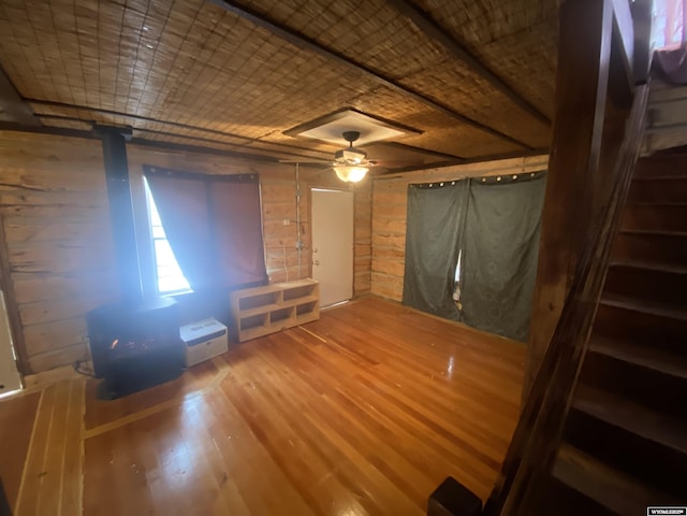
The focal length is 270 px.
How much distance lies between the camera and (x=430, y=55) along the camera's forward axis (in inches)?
52.2

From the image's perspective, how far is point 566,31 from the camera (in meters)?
1.06

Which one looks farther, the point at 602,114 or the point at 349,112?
the point at 349,112

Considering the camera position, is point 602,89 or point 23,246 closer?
point 602,89

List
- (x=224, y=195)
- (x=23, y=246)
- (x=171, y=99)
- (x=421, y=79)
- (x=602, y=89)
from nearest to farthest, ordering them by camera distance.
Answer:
(x=602, y=89)
(x=421, y=79)
(x=171, y=99)
(x=23, y=246)
(x=224, y=195)

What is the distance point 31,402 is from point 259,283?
235 cm

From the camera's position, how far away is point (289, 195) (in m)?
4.18

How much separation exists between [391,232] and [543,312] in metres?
3.96

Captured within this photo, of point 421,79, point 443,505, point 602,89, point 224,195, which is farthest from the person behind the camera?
point 224,195

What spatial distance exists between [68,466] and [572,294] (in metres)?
3.07

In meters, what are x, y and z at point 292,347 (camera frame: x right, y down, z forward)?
(-0.64, 1.13, 3.43)

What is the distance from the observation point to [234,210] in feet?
11.8

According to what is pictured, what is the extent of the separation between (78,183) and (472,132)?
386 cm

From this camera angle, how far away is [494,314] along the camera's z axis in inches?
146

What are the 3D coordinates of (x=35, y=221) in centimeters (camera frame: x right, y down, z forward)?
(-283, -33, 250)

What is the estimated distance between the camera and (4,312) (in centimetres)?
241

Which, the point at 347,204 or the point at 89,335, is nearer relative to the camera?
the point at 89,335

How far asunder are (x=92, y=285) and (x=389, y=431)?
3.20 metres

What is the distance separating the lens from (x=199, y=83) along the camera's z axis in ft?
5.29

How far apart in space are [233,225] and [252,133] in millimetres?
1351

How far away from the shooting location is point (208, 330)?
10.5 ft

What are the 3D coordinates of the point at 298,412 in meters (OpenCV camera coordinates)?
(-0.38, 1.30, 2.30)

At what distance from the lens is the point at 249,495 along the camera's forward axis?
5.29ft
